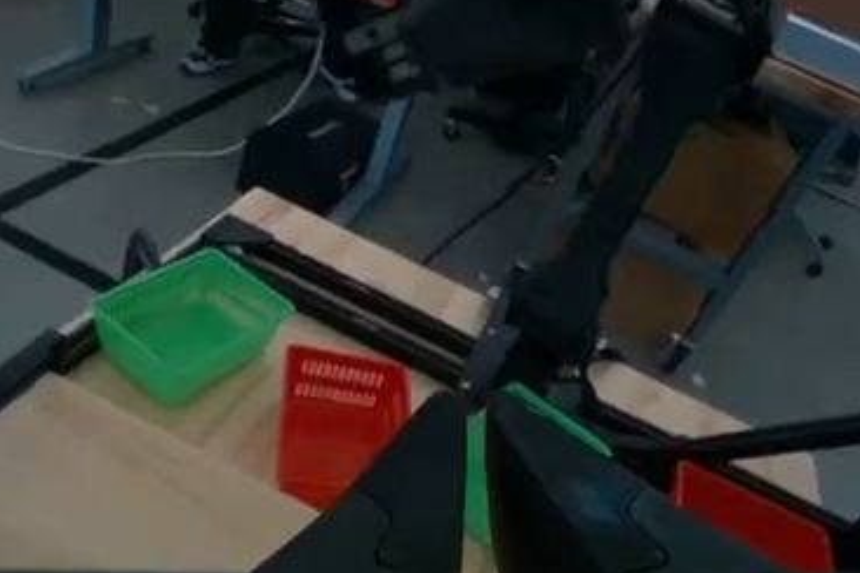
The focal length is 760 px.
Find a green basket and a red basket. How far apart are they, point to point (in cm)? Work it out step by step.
Green basket: pixel (189, 320), depth ≈ 73.8 cm
Red basket: pixel (790, 538), depth ≈ 72.5 cm
Offset across the image ≈ 61.6 cm
Depth offset = 73.8 - 72.5 = 1.3 cm
Distance = √(offset across the image² + depth offset²) = √(61.6² + 1.3²) = 61.6 cm
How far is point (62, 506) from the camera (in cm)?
39.3
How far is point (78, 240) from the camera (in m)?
2.149
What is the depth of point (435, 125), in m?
3.590
